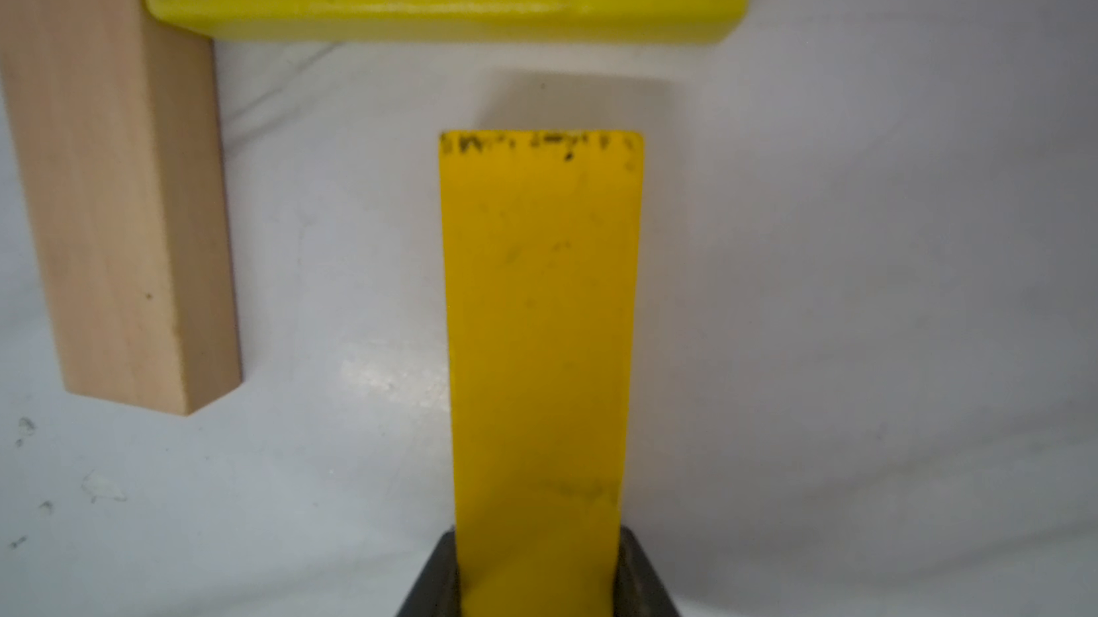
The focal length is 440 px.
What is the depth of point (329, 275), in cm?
9.0
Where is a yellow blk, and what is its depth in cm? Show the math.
Pixel: (539, 351)
Edge pixels: (450, 390), (629, 390)
Apparent size = 629 − 450 = 179 px
True size ≈ 2.9 cm
Depth = focal length × true size / apparent size = 440 × 2.9 / 179 = 7.1 cm
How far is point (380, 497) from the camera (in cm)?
10.2
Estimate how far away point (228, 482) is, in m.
0.108
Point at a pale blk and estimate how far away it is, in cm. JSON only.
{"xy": [112, 189], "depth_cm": 7.7}
